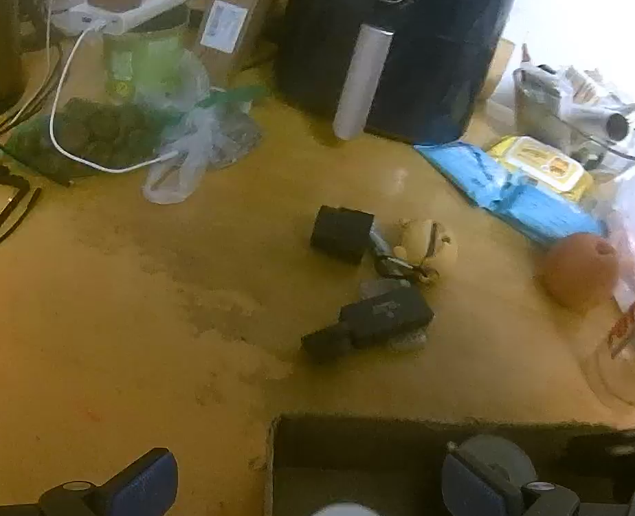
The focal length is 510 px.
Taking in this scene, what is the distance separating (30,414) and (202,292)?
0.528ft

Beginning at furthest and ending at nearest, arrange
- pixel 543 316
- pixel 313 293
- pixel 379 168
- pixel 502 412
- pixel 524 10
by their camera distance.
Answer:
pixel 524 10
pixel 379 168
pixel 543 316
pixel 313 293
pixel 502 412

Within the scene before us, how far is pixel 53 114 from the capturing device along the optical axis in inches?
16.91

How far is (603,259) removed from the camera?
1.424 ft

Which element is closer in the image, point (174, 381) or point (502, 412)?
point (174, 381)

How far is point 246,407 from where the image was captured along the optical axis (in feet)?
1.078

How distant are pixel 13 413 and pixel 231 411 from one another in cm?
15.2

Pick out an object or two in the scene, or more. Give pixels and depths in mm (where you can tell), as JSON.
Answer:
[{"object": "air fryer", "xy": [398, 12], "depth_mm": 490}, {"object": "grey disc", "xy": [499, 456]}, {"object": "cardboard box", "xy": [276, 466]}]

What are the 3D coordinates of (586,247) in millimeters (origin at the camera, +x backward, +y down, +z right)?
(-443, -19, 257)

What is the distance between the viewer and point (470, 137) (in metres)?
0.668

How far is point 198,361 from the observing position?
346 millimetres

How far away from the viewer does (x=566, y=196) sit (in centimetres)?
55.1

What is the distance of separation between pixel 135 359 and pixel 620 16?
2.848 ft

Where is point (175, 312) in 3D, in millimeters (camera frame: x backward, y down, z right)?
(-371, 39, -106)

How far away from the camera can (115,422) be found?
0.300m

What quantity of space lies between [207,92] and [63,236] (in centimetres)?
23.5

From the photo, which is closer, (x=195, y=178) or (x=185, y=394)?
(x=185, y=394)

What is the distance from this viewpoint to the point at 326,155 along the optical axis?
21.94 inches
